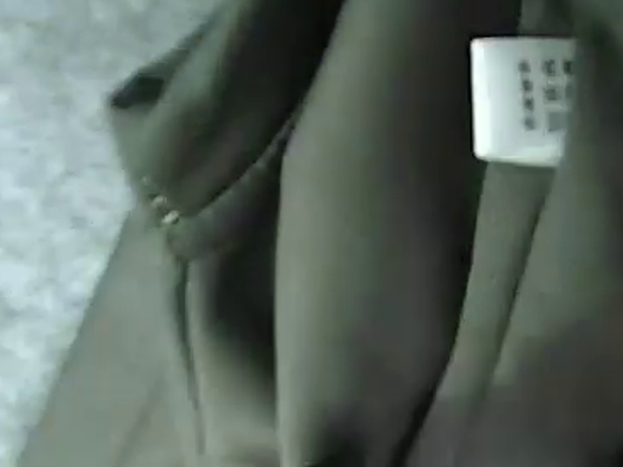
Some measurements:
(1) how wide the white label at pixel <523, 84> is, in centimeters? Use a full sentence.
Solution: The white label at pixel <523, 84> has a width of 1.6 centimeters.
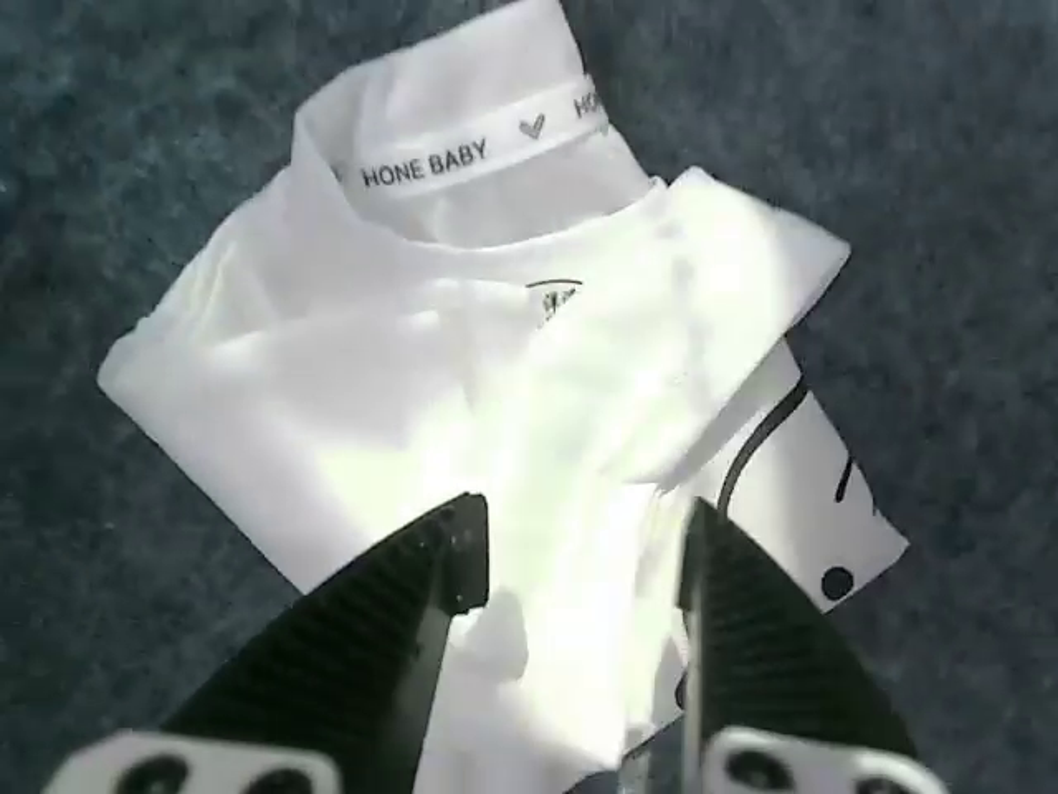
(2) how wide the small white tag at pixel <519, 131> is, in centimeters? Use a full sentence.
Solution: The small white tag at pixel <519, 131> has a width of 1.2 centimeters.
